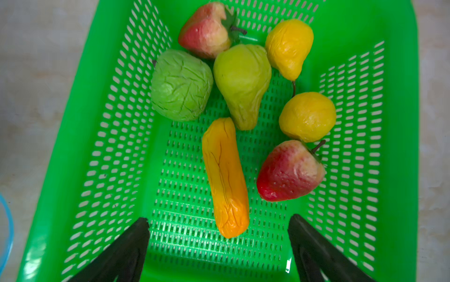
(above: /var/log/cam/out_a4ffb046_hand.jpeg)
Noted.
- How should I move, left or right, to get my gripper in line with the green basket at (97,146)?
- Left.
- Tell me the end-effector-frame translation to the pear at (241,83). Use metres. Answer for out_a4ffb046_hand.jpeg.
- 0.025 metres to the right, then 0.059 metres up, then 0.099 metres forward.
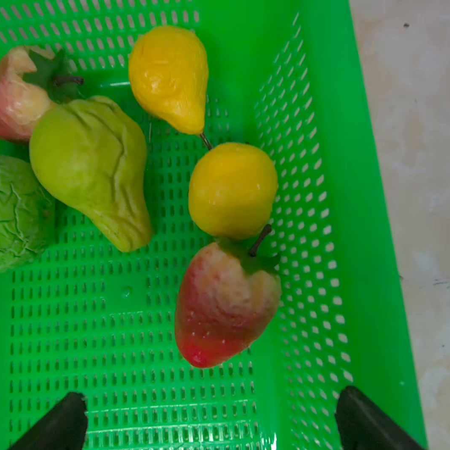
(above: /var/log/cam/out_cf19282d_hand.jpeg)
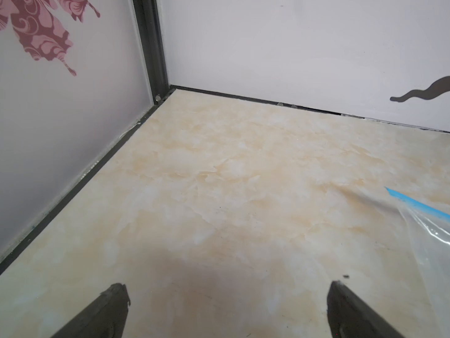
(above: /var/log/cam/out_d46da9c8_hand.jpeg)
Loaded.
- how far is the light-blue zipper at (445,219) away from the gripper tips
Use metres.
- Around 0.285 metres.
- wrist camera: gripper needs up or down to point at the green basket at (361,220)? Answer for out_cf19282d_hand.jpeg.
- Up.
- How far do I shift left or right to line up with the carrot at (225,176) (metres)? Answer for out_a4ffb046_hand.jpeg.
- 0.009 metres to the right.
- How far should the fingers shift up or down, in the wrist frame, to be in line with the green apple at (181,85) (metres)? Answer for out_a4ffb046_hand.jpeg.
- 0.059 metres up.
